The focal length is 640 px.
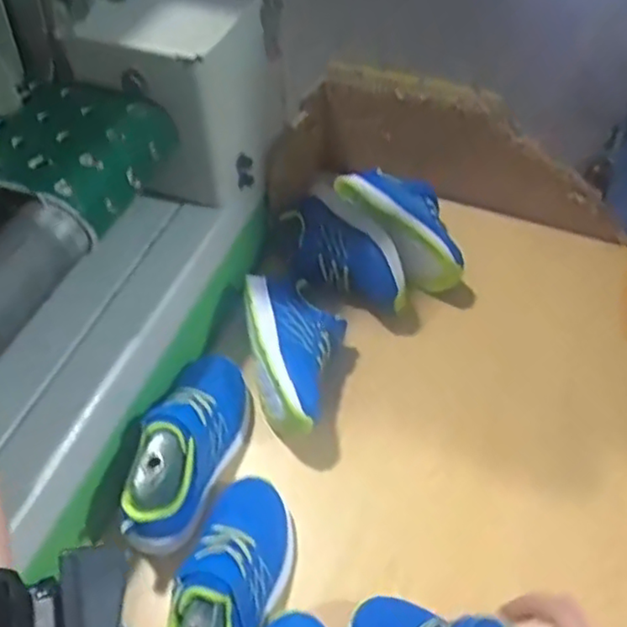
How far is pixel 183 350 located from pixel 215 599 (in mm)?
251

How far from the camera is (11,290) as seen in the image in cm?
44.7

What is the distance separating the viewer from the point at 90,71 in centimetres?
56.3

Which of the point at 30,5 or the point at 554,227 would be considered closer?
the point at 30,5

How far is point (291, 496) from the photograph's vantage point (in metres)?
0.63

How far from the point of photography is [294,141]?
0.75 m

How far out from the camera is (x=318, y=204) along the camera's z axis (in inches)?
28.81

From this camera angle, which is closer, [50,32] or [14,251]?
[14,251]

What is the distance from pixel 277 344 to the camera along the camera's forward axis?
2.028ft

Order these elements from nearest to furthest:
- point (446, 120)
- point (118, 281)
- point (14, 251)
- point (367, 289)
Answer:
point (14, 251) < point (118, 281) < point (367, 289) < point (446, 120)

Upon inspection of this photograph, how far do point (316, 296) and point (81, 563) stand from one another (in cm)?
45.5

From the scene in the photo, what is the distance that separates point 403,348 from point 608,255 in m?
0.27

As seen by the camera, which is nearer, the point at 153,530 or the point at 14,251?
the point at 14,251

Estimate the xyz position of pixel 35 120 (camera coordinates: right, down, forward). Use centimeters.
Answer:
(-24.0, -16.7, 55.4)

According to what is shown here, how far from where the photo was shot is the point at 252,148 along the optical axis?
0.65 metres

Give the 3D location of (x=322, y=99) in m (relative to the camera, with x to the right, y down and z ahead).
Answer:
(0.011, -0.268, 0.804)

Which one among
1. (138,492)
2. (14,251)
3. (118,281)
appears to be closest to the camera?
(14,251)

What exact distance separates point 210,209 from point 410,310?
24.1cm

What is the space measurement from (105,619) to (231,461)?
12.16 inches

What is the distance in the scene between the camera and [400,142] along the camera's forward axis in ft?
2.71

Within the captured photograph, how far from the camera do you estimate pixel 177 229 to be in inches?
24.66

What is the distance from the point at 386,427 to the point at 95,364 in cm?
29.1

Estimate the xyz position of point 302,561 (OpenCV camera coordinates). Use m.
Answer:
(-0.010, 0.235, 0.606)
